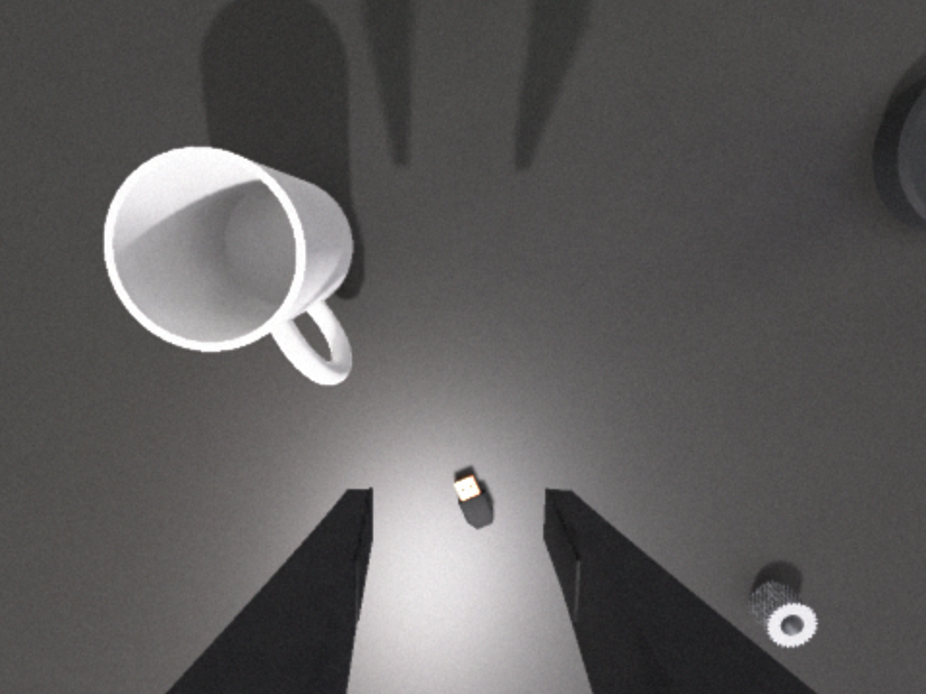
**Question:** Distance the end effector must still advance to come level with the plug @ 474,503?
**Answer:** I'd say 14.8 centimeters.

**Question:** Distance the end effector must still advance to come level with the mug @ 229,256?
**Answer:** I'd say 15.8 centimeters.

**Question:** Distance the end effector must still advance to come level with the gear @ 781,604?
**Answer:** I'd say 13.1 centimeters.

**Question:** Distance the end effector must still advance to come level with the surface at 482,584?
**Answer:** I'd say 15.5 centimeters.

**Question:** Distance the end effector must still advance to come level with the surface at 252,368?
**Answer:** I'd say 16.1 centimeters.

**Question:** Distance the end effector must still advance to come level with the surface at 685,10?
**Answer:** I'd say 16.0 centimeters.

